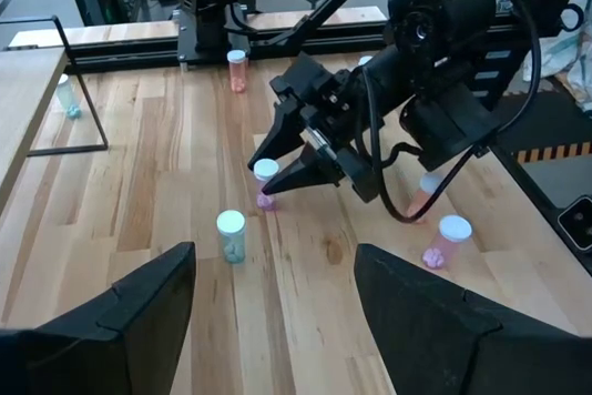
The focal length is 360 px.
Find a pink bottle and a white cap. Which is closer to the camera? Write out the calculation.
Pink bottle: at (265, 169), depth ~ 37.2 cm
White cap: at (455, 228), depth ~ 32.5 cm
Depths: 32.5 < 37.2
Closer to the camera: white cap
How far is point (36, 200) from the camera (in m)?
0.44
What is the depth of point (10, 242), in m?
0.40
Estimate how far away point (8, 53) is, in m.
0.37
